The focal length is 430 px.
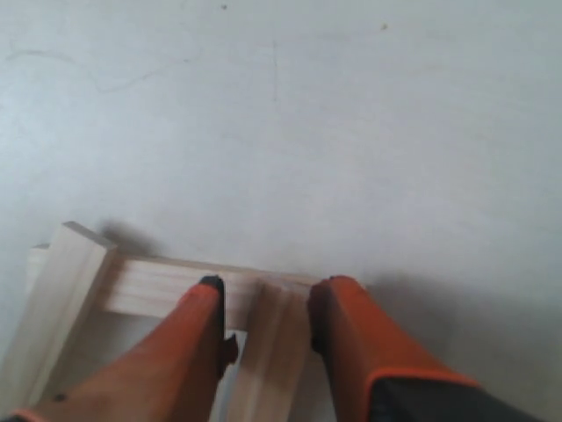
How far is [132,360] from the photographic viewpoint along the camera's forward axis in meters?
0.075

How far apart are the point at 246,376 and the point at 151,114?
3.33 inches

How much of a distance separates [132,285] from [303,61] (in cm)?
8.5

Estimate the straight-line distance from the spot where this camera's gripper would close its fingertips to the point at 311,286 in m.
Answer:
0.012

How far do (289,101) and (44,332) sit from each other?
0.336 feet

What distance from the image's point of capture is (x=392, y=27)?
0.126m

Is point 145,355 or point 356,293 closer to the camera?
point 145,355

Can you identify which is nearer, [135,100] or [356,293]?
[356,293]

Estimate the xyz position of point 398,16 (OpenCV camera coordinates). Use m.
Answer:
(0.034, -0.051, 0.126)

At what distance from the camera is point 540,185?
0.122m

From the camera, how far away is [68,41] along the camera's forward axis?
14.2cm

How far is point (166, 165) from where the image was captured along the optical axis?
13.7cm

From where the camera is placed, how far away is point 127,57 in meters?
0.139

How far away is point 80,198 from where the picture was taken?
0.143 m

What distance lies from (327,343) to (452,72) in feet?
0.274

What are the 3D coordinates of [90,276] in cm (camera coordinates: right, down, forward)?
(-5.6, 2.5, 12.9)

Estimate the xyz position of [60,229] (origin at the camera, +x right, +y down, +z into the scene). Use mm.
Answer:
(-65, 11, 130)

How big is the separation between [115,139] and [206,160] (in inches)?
1.23

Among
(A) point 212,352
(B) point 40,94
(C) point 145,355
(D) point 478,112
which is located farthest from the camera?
(B) point 40,94

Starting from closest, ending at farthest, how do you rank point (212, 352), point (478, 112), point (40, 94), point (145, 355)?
point (145, 355) < point (212, 352) < point (478, 112) < point (40, 94)

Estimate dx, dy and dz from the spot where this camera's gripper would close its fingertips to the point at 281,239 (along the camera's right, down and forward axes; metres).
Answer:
(0.001, -0.018, 0.013)

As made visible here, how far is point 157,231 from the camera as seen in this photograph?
138 mm

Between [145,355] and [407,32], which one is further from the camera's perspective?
[407,32]

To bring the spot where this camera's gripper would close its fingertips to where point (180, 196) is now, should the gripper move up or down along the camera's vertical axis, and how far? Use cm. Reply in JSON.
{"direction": "up", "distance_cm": 3.1}

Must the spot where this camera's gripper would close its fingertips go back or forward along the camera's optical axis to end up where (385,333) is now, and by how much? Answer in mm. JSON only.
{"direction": "back", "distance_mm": 33}

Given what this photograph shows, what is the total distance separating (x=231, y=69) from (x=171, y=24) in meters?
0.024

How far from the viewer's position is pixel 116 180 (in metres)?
0.141
